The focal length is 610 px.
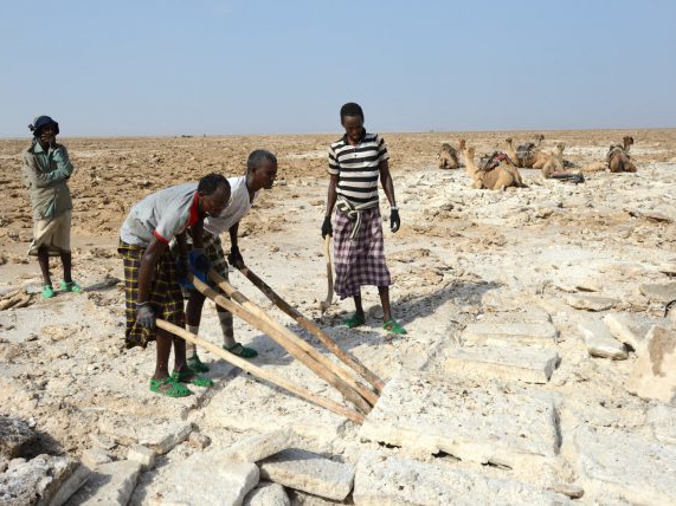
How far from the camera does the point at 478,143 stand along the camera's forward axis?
2951cm

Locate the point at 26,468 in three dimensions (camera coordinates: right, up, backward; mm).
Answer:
(-1256, -871, -2475)

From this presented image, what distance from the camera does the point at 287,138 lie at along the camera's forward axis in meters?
42.2

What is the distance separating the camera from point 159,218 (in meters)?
3.39

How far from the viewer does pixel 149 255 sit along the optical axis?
3.18 metres

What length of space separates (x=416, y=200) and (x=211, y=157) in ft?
38.1

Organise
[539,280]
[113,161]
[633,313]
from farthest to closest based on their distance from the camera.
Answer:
[113,161] > [539,280] > [633,313]

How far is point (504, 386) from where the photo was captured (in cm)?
358

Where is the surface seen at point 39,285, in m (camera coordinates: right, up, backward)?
(-2.90, -0.32, -5.96)

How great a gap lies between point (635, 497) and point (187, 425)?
7.08 ft

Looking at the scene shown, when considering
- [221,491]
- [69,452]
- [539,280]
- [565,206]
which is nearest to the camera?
[221,491]

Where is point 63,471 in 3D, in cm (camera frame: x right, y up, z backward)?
(-111, -89, -249)

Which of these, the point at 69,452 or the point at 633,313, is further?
the point at 633,313

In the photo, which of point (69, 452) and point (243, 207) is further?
point (243, 207)

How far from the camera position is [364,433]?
3.12 metres

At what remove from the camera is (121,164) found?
18031 mm

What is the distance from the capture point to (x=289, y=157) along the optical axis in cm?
2173

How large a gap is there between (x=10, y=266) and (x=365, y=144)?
466 centimetres

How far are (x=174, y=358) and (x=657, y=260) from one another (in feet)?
16.4

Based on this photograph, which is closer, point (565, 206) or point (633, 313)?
point (633, 313)

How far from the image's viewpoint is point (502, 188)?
11017 mm

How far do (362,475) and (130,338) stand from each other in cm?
160

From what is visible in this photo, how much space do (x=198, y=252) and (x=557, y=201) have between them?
25.1ft
